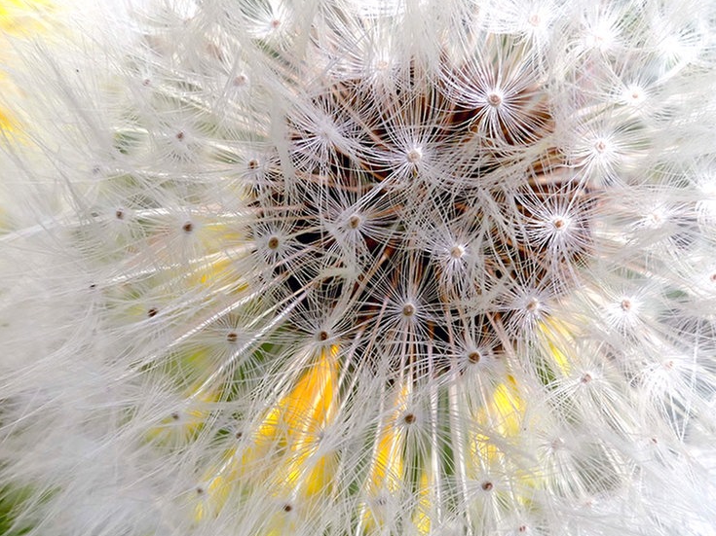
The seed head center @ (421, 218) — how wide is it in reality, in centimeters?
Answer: 1.6 cm
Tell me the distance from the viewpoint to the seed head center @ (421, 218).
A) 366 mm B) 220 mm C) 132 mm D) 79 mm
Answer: D
